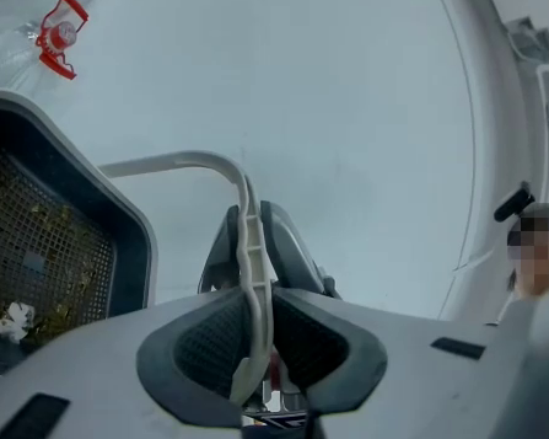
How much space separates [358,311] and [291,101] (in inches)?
21.69

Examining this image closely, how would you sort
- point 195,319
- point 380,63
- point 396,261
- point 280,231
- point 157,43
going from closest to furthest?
point 195,319 → point 280,231 → point 157,43 → point 380,63 → point 396,261

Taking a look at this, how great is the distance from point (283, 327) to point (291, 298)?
0.064 feet

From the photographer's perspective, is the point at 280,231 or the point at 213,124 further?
the point at 213,124

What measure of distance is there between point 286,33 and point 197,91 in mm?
336

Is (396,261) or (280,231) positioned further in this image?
(396,261)

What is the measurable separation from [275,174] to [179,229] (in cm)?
32.1

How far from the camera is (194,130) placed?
0.445 m

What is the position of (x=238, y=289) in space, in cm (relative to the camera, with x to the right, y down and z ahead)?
(-2.0, 4.1, 10.4)

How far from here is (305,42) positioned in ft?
1.407

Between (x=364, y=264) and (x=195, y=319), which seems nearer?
(x=195, y=319)

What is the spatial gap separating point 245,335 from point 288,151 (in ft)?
1.607

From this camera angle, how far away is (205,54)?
38.9 centimetres

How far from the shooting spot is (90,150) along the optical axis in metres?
0.381

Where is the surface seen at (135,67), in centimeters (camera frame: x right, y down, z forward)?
(-40.0, -44.7, 34.8)

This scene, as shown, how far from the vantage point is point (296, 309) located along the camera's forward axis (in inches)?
3.52

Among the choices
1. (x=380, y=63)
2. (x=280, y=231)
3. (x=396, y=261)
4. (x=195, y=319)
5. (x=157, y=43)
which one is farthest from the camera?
(x=396, y=261)

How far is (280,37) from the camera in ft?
1.353

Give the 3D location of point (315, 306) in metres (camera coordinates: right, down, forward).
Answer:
(0.021, 0.043, 0.089)

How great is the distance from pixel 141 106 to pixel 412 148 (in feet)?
3.031

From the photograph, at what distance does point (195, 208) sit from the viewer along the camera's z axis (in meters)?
0.486

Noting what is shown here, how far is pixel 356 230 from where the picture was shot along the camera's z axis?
2.035ft

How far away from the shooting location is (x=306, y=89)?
0.474 metres
